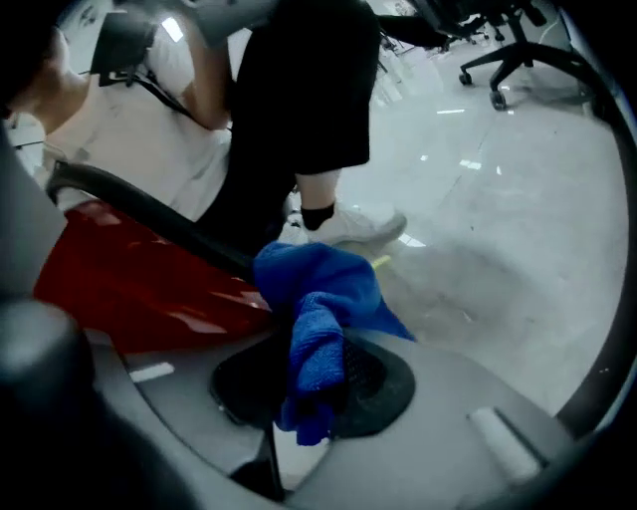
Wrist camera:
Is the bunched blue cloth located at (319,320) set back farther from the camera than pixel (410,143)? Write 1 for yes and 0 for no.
0
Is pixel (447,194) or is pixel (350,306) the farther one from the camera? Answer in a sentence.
Pixel (447,194) lies farther out.
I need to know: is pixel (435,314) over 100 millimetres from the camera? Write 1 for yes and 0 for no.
1
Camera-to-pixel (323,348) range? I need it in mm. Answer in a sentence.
It's about 75 millimetres away.
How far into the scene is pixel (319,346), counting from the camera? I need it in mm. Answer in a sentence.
Its depth is about 76 millimetres.
